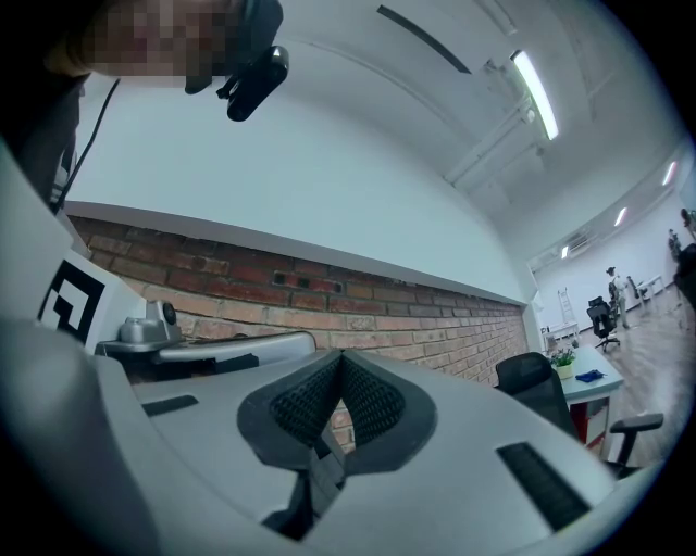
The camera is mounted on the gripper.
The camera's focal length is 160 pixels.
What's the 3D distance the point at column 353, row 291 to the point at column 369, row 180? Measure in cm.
50.1
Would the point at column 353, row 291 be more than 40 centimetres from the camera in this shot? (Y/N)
Y
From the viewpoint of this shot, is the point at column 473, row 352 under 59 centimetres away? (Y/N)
N
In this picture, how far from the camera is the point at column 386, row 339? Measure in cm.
54.9
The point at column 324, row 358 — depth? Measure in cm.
9.5
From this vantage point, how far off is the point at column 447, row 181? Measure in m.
1.547
